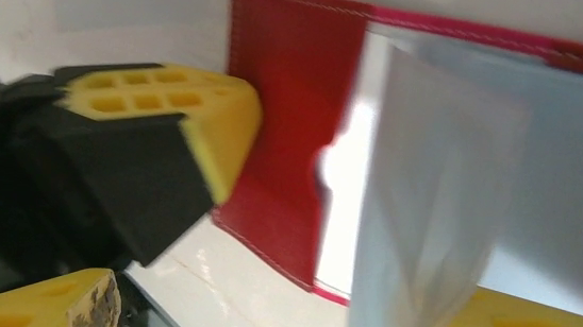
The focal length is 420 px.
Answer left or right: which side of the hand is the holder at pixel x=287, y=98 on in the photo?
right
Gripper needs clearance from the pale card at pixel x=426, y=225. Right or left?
left
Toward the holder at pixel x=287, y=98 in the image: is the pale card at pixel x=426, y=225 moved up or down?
up
